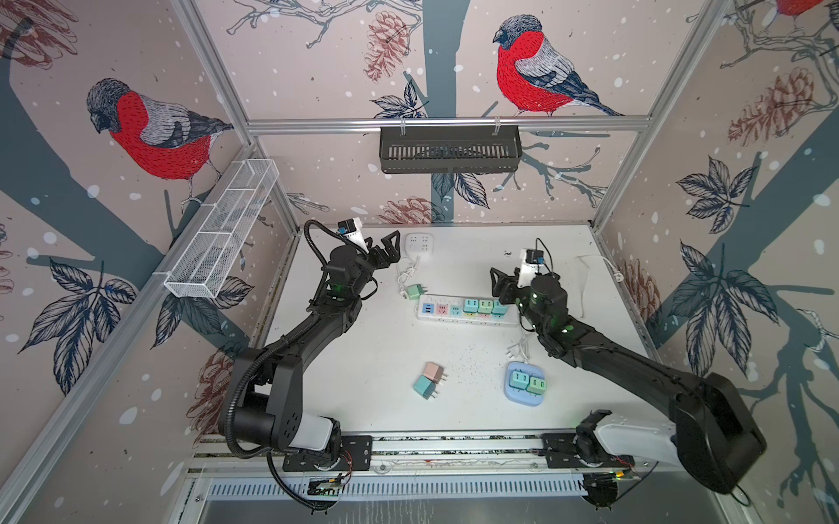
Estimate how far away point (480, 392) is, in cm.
83.8
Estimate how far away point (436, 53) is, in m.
0.834
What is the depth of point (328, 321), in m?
0.588
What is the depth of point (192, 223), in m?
0.741
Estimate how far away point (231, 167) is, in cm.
89.2
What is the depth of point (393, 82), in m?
0.887
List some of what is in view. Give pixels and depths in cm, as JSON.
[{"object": "teal plug adapter loose", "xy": [519, 380], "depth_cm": 78.8}, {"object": "blue rounded power strip", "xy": [522, 396], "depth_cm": 80.6}, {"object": "teal green front adapter", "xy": [423, 385], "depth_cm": 83.5}, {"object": "pink plug adapter", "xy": [433, 372], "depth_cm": 85.8}, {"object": "black hanging wire basket", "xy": [403, 149], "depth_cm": 95.8}, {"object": "white square power strip", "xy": [420, 243], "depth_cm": 114.7}]
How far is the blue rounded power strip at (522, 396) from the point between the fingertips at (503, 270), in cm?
32.4
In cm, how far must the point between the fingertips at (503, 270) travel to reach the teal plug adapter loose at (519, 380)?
27.6
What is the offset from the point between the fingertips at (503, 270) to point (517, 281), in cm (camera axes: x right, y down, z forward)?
1.0, 2.2, -10.1
